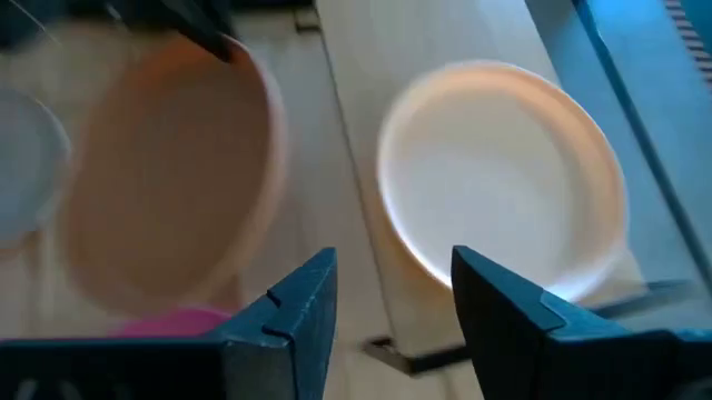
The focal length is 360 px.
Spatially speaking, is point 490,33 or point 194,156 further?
point 490,33

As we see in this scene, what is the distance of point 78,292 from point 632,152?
194.7 cm

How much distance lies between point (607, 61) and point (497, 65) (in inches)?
74.48

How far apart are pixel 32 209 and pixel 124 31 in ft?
0.74

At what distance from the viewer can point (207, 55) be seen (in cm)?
24.4

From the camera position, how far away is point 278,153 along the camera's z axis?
207 millimetres

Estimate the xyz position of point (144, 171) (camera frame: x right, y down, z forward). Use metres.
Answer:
(-0.145, -0.019, 0.237)

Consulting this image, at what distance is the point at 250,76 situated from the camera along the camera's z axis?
0.760ft

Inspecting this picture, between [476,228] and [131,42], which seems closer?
[476,228]

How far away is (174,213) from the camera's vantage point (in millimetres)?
222

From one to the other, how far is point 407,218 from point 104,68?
39.9 cm

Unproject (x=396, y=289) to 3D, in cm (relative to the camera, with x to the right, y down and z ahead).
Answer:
(2.2, 5.9, 23.9)

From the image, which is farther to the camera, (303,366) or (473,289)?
(473,289)

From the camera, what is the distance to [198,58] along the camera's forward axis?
0.806ft

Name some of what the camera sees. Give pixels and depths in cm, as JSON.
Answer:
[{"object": "peach plate", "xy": [501, 179], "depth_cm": 27.3}]

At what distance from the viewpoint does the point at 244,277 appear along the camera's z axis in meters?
0.37

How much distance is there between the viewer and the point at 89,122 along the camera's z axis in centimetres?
24.7

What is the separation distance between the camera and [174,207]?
0.733ft
